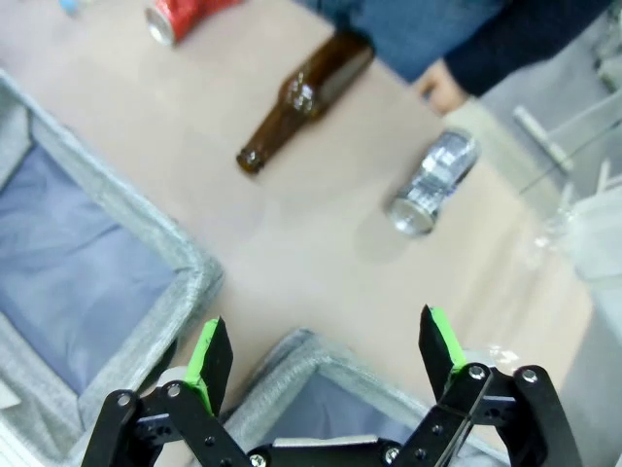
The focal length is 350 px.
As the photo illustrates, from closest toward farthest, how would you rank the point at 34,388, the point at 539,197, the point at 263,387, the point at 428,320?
the point at 428,320 → the point at 263,387 → the point at 34,388 → the point at 539,197

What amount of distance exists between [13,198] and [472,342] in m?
0.52

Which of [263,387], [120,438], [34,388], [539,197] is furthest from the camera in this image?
[539,197]

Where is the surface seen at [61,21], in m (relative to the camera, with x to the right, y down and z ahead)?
(-0.327, -0.287, 0.314)

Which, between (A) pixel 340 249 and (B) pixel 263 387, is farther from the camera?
(A) pixel 340 249

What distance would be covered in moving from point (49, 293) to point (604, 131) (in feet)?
8.14

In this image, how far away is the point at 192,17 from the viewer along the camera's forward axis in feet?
1.04

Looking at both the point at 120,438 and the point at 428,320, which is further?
the point at 428,320

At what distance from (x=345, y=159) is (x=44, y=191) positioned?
1.025 ft

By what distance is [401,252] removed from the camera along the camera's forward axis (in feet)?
1.16

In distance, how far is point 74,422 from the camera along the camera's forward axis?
9.54 inches

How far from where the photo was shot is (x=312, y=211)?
340 millimetres

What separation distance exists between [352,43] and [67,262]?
0.36 m

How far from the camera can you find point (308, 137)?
0.35 m

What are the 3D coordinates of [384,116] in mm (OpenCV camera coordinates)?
(82, -140, 375)

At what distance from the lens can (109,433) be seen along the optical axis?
74 mm

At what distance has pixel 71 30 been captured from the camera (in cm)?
31.5

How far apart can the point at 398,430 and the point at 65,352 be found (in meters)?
0.33

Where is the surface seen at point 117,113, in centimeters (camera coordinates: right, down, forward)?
(-20.2, -13.3, 31.4)

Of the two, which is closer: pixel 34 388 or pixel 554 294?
pixel 34 388

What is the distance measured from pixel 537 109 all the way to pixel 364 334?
1.88 meters

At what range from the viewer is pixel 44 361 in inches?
10.04

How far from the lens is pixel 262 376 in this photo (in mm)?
303
